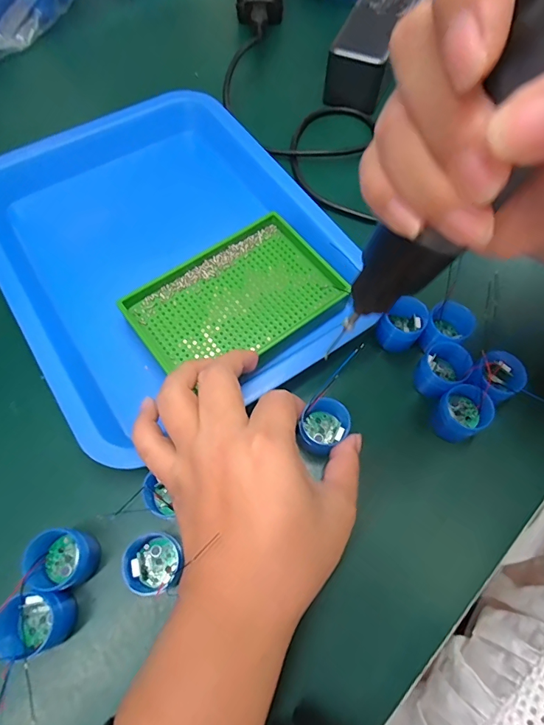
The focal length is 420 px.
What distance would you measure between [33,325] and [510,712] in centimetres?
32.9

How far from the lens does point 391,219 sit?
14.1 cm

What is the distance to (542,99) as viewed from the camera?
0.096 m

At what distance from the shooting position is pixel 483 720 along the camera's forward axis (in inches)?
7.07

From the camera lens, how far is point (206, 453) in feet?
0.648

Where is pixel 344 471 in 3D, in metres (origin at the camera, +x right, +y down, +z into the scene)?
(0.038, 0.058, 0.220)

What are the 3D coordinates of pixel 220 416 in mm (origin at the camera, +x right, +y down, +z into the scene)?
(-25, 26, 201)

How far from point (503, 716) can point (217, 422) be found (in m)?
0.176

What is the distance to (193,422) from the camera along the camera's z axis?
0.673 feet

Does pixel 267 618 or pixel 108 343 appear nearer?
pixel 267 618

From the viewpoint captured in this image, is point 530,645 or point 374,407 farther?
point 374,407

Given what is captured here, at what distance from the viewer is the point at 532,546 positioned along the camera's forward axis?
1.203ft

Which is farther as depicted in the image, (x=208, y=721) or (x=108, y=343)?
(x=108, y=343)

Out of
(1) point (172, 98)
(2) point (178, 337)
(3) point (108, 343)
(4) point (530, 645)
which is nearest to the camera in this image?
(4) point (530, 645)

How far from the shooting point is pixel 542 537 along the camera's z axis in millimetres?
365

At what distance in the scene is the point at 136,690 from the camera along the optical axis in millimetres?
170

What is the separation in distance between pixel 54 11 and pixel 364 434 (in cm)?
54.9

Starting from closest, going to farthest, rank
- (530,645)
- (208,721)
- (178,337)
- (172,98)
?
(208,721)
(530,645)
(178,337)
(172,98)

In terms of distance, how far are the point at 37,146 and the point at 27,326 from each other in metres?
0.174

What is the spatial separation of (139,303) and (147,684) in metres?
0.214

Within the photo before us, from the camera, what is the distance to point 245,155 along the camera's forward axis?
0.345 m

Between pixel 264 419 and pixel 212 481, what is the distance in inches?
1.48

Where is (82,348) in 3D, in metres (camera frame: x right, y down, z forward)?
(-0.136, -0.010, 0.297)
